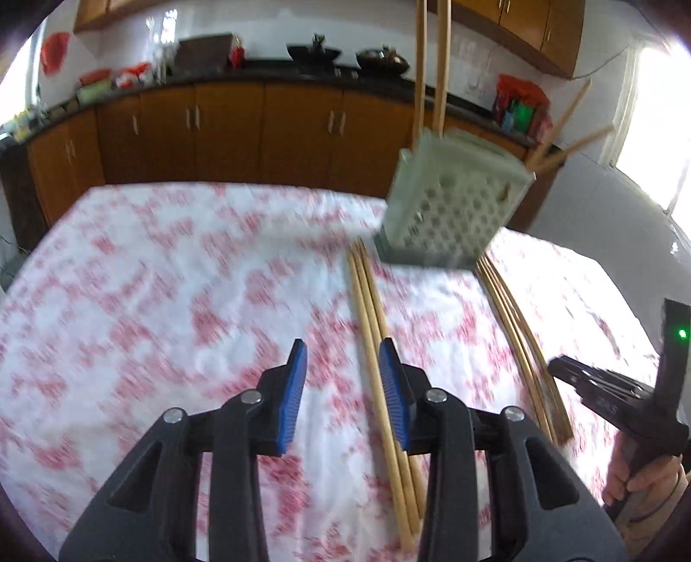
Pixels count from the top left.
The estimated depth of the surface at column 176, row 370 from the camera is 15 cm.
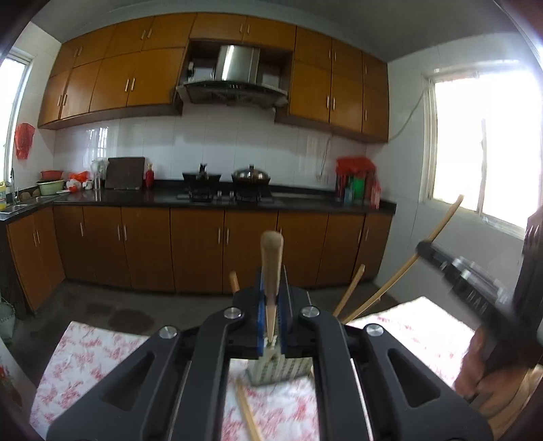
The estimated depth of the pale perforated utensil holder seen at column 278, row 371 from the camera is 32 cm.
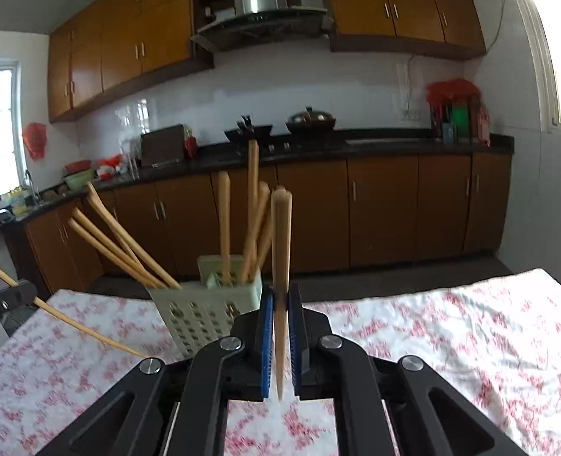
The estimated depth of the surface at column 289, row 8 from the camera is 111 cm.
